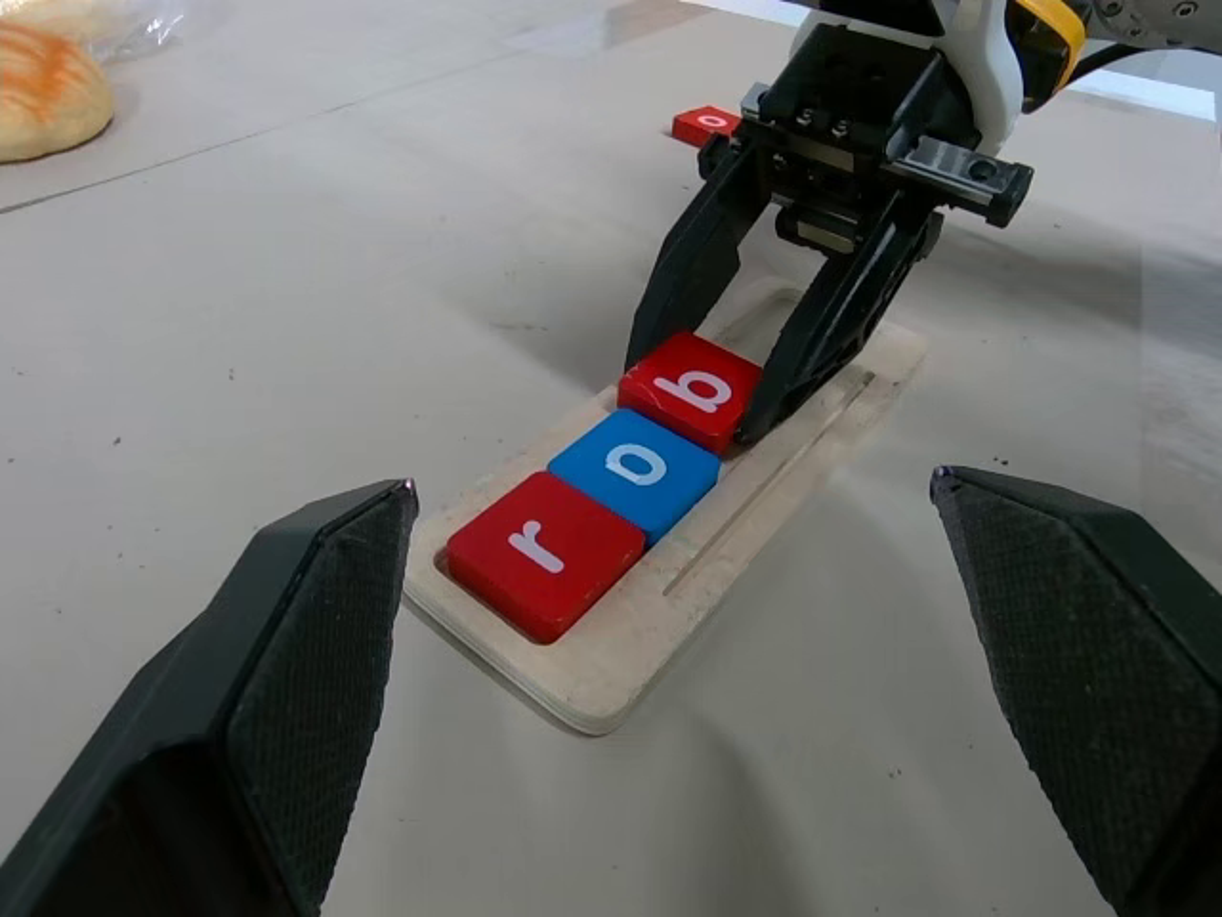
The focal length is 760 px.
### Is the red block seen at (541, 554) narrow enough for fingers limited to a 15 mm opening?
no

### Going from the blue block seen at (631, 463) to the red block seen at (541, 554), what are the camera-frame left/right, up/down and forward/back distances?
19 mm to the left, then 19 mm down, then 21 mm back

